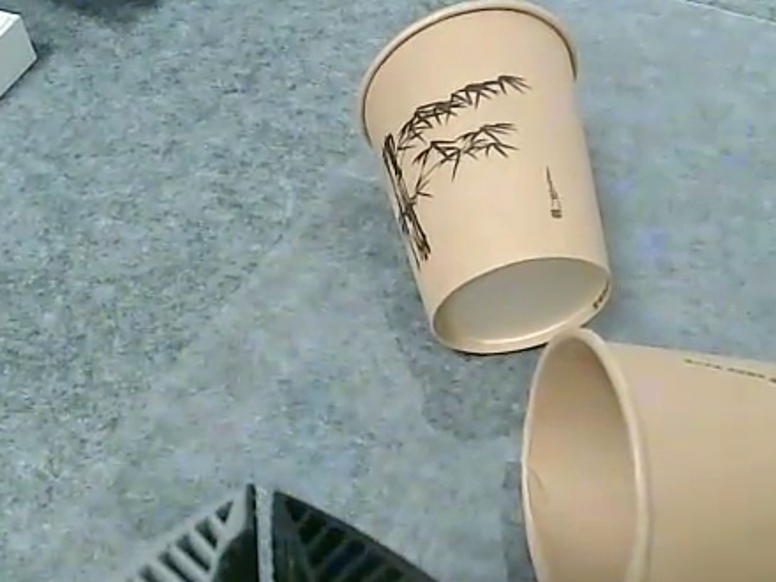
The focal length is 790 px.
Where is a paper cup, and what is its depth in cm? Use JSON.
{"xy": [468, 97], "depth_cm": 23.0}
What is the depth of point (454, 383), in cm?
25.2
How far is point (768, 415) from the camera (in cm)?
16.9
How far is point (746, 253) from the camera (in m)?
0.273
